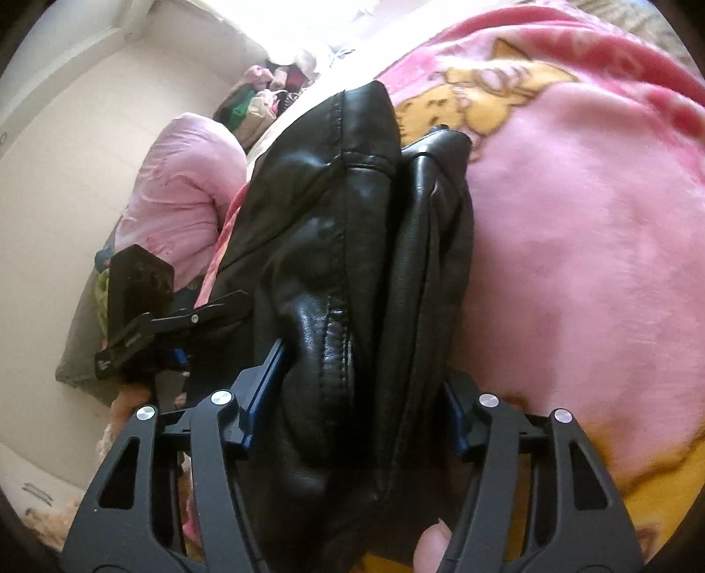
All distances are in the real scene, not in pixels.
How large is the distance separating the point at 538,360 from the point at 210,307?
18.3 centimetres

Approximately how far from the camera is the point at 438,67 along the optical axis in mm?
291

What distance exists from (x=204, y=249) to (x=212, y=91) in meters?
2.59

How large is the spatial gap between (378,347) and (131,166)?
8.290ft

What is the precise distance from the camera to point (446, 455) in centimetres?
9.5

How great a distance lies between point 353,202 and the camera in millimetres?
106

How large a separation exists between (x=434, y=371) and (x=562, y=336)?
62 millimetres

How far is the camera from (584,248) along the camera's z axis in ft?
0.31

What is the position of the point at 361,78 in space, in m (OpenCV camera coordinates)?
(0.024, -0.557, 0.593)

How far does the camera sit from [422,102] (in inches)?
10.68

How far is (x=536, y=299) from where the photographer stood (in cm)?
10.7

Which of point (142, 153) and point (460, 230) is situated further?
point (142, 153)

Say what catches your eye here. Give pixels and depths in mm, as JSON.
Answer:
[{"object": "blanket", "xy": [573, 247], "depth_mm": 98}, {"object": "pink garment", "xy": [181, 194], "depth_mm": 705}]

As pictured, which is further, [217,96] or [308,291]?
[217,96]

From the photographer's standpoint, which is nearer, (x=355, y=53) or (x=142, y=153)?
(x=355, y=53)

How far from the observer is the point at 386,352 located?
0.298 ft

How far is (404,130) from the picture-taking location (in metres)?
0.27

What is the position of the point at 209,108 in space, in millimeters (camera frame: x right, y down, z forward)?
(-1488, -1809, 2131)
